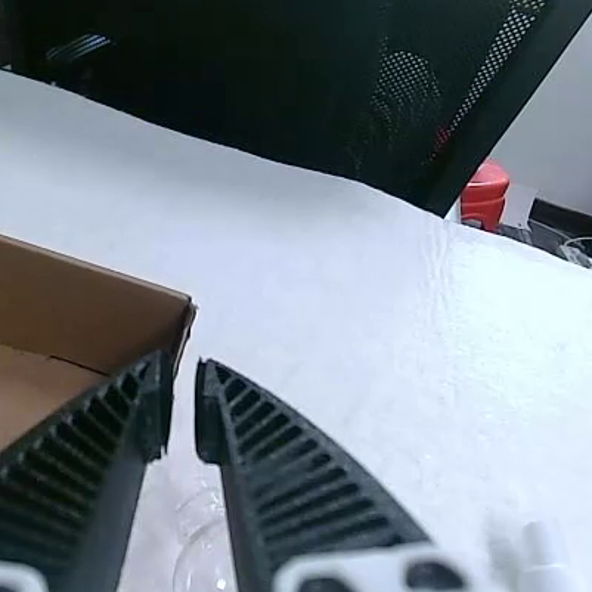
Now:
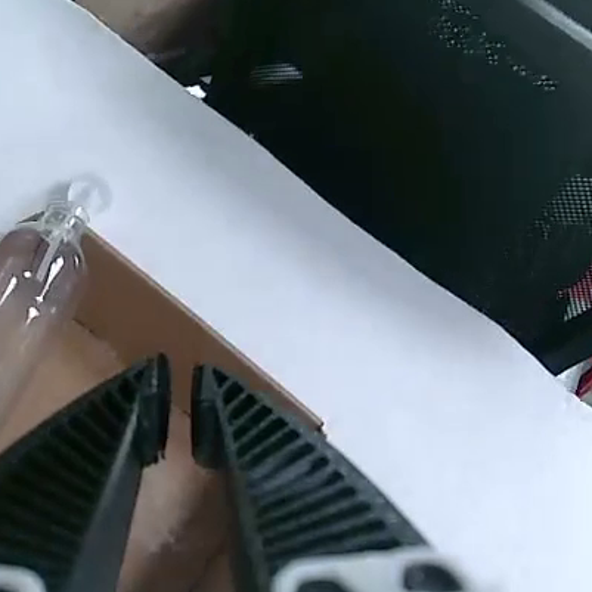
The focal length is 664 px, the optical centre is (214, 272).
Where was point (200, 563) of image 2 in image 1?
hidden
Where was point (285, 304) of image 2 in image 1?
[137, 226]
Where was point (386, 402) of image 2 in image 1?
[271, 285]
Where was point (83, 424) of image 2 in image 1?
on the gripper
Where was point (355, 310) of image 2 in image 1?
[213, 212]
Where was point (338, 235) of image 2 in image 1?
[176, 149]
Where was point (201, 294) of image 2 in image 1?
[37, 241]
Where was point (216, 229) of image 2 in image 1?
[37, 176]
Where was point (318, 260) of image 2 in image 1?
[160, 177]
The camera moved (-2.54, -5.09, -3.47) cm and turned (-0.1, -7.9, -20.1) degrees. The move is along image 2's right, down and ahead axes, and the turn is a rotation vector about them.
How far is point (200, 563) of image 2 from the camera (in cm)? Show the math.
Same point in image 1: hidden, so can't triangulate
Depth by eye ≈ 27.9 cm
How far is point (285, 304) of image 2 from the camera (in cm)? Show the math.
Same point in image 1: (137, 226)
Lens distortion: small
Corrected for the turn = (137, 226) rotated by (0.1, 7.9, 20.1) degrees = (248, 217)
Disparity in y = 217 − 304 = -87 px
Pixels from centre = 217 − 272 = -55 px
Depth = (focal length × move down − pixels from centre × move ahead) / disparity = (664 × (-5.09) − (-55) × (-3.47)) / (-87) = (-3379.76 − 190.85) / (-87) = -3570.61 / (-87) = 41.0 cm
